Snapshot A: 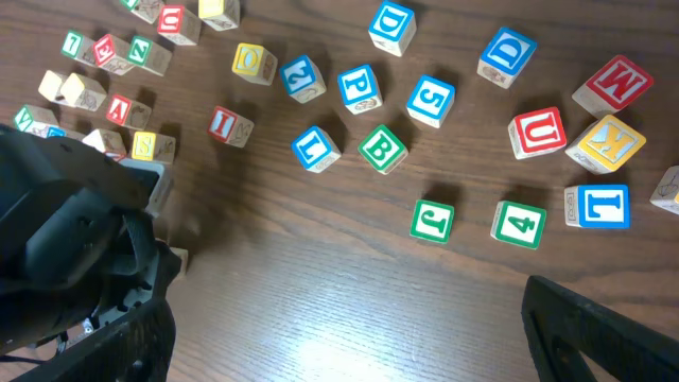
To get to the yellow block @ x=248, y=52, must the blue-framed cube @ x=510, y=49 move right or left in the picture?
Left.
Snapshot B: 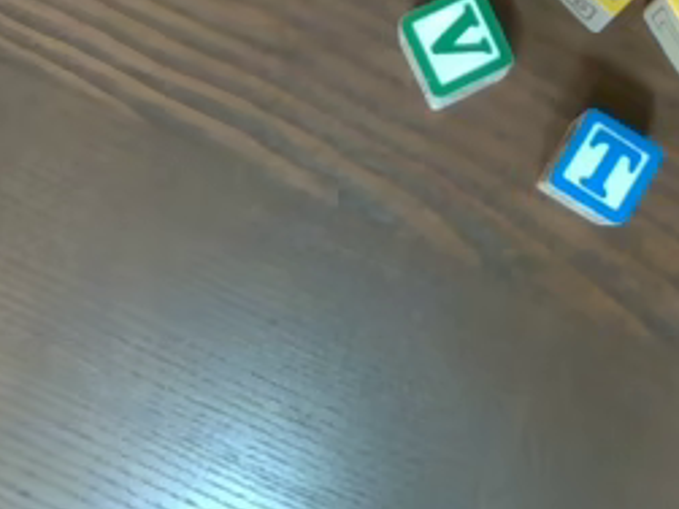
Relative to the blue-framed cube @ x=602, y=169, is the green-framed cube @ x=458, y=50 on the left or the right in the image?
Left.
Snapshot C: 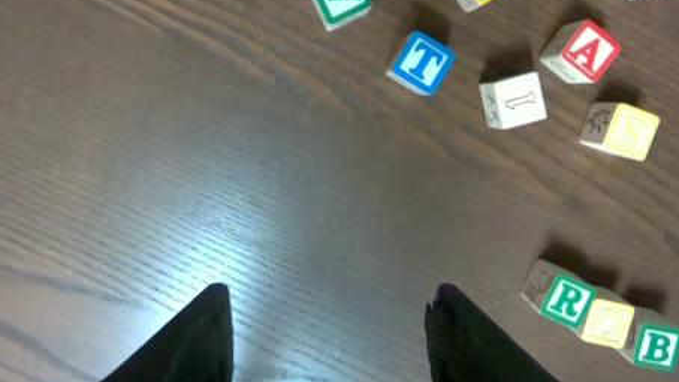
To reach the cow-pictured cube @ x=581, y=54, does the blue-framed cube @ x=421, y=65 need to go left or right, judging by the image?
Right.
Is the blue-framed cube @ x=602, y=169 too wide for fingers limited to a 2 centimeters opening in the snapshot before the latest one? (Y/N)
Y.
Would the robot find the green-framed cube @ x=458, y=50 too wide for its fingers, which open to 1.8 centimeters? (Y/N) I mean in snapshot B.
Y.
